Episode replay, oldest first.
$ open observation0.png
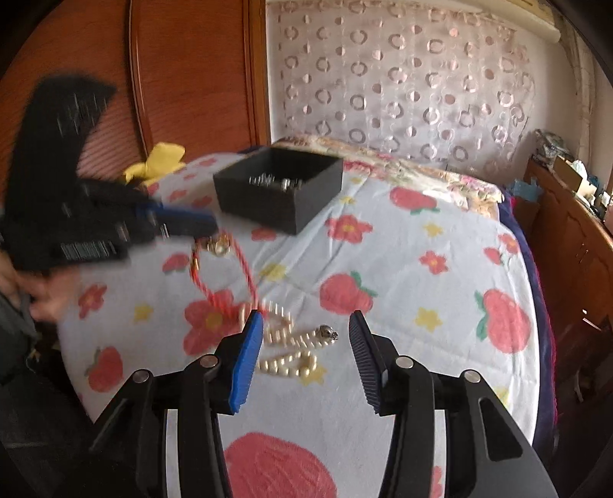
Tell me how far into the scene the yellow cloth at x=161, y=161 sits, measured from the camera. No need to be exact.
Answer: 0.63 meters.
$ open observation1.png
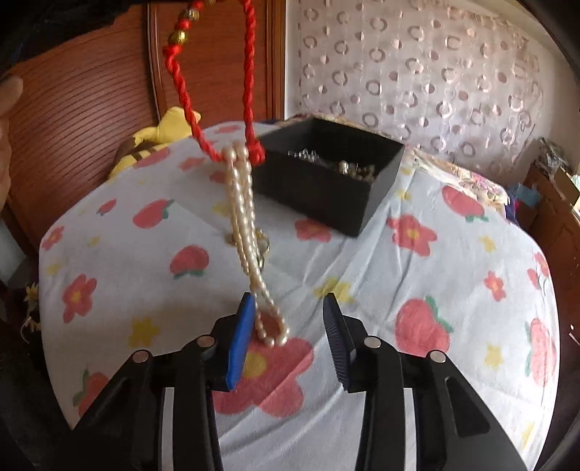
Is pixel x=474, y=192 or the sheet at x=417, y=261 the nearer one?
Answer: The sheet at x=417, y=261.
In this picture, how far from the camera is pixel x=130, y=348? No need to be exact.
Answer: 0.11 meters.
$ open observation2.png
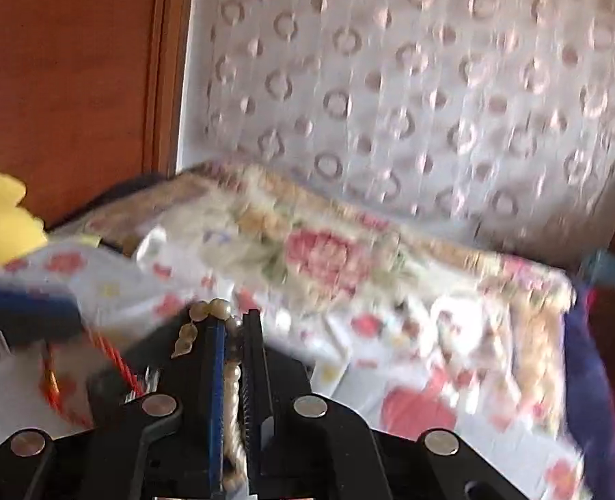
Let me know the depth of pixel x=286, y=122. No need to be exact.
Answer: 2.13 meters.
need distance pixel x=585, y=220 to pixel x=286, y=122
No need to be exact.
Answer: 1.64 meters.
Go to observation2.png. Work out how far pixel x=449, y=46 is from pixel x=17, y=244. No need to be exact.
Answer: 1.87 meters.
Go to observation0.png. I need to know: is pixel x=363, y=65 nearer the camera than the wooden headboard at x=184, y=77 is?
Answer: No.
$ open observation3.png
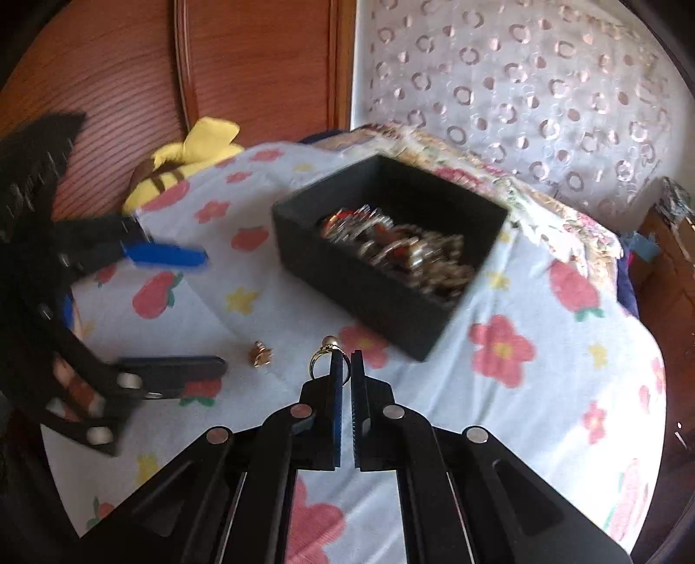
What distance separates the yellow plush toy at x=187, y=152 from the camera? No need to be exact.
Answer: 0.50 meters.
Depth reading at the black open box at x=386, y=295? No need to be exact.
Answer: 0.14 meters.
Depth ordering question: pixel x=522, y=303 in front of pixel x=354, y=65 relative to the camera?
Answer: Yes.
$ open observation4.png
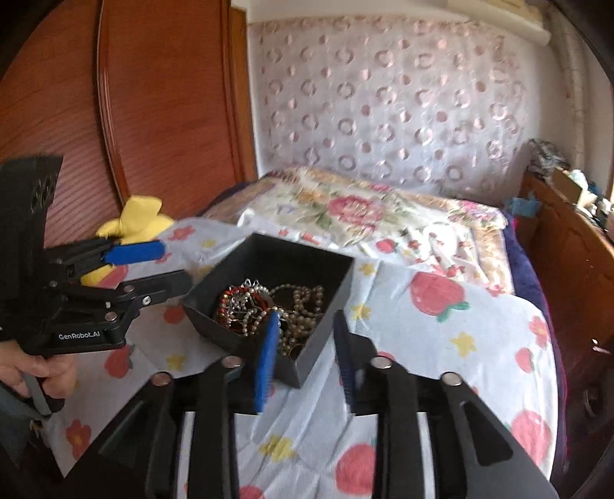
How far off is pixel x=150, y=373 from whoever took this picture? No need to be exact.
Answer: 0.19 meters.
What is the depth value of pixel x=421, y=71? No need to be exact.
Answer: 1.19 meters.
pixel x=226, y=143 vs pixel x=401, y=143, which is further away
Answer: Pixel x=401, y=143.
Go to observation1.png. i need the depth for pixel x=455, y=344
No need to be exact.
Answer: 0.12 meters.
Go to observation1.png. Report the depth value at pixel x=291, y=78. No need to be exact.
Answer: 1.79 meters.
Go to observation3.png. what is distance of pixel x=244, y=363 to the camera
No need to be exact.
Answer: 0.15 meters.
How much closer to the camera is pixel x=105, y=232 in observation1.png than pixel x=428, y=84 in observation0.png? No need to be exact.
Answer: 1.10 meters.
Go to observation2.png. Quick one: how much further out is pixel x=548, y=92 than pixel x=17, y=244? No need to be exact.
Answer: 0.99 meters.
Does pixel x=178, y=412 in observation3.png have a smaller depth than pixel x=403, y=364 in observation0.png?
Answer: No.
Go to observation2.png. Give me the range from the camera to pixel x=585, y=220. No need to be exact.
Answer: 1.76 meters.
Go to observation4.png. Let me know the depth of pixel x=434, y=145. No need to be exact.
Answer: 1.51 meters.
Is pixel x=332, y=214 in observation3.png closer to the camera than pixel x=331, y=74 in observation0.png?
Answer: Yes.
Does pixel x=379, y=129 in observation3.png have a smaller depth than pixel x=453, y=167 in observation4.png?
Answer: Yes.
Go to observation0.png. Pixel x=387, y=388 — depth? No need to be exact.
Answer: 0.06 meters.
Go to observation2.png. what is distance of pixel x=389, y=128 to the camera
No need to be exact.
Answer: 1.98 meters.
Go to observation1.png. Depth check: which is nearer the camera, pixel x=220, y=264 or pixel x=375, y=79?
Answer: Pixel x=220, y=264.
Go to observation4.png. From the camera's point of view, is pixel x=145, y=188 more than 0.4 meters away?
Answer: Yes.
